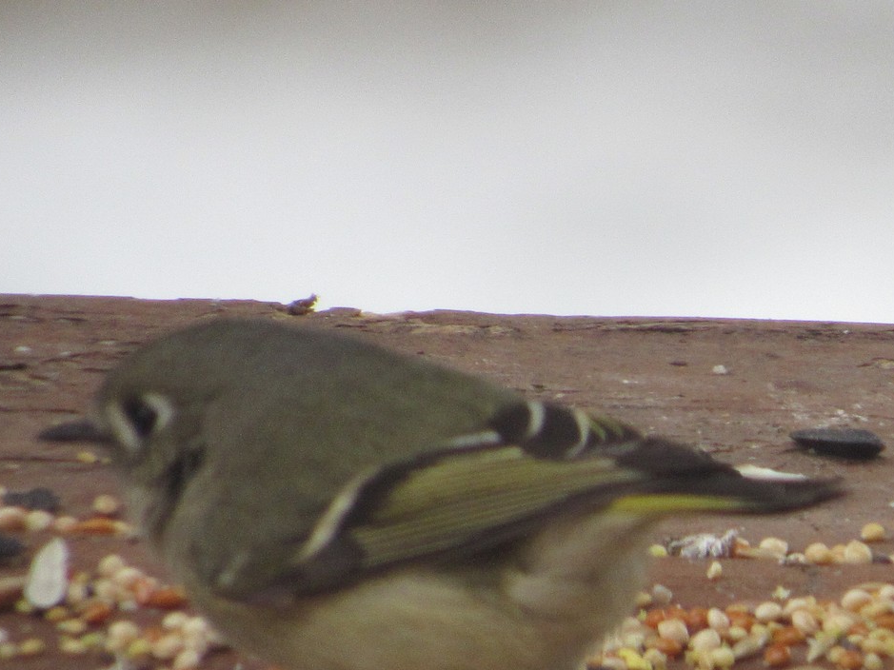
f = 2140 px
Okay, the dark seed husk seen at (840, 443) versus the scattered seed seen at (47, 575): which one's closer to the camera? That would be the scattered seed.
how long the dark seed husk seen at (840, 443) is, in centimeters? Around 1.2 centimetres, longest side.
